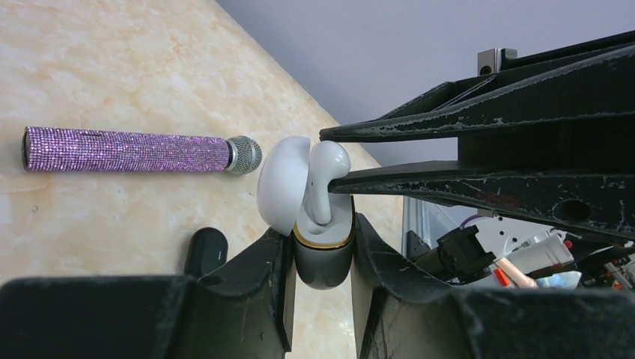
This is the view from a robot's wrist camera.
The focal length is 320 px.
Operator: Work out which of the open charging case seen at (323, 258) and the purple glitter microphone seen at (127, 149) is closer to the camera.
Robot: the open charging case
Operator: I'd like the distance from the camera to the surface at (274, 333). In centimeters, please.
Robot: approx. 7.8cm
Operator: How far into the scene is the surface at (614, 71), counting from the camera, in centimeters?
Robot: approx. 9.1cm
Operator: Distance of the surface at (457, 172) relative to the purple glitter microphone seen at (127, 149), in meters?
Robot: approx. 0.302m
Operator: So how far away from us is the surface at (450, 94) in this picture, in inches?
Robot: approx. 5.9in
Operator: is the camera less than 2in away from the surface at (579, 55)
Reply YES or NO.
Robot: NO
